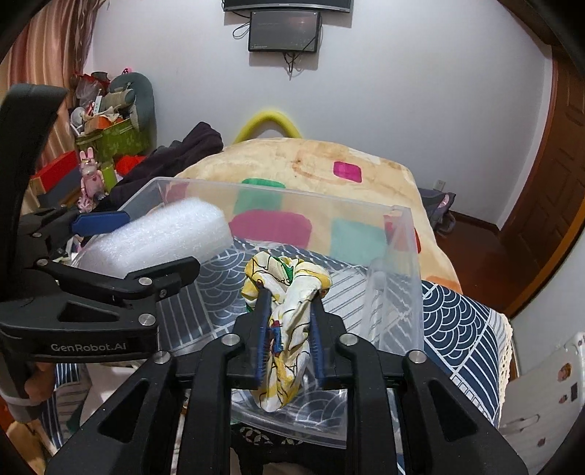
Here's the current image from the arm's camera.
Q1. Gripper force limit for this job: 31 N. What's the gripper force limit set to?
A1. The gripper force limit is 31 N.

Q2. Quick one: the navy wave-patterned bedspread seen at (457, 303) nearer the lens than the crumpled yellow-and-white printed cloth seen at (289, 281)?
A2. no

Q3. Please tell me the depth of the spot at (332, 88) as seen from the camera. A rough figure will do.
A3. around 109 centimetres

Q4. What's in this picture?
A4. A black gripper reaches over a clear plastic bin on a bed, with a printed cloth between its fingers.

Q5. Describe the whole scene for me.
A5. A clear plastic bin sits on a bed with a navy and white wave-patterned cover, and a black gripper is reaching into view in front of it. A white, rounded item is on the left by the bin, and a cream cloth with pink and green patches lies behind it. Further back there's a pile of bags and toys on the left, a pale wall, and a wooden door on the right.

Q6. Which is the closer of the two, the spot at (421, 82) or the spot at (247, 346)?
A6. the spot at (247, 346)

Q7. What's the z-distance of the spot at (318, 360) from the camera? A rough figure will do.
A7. around 7 centimetres

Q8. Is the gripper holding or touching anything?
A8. Looks like a yellow, white and green printed cloth

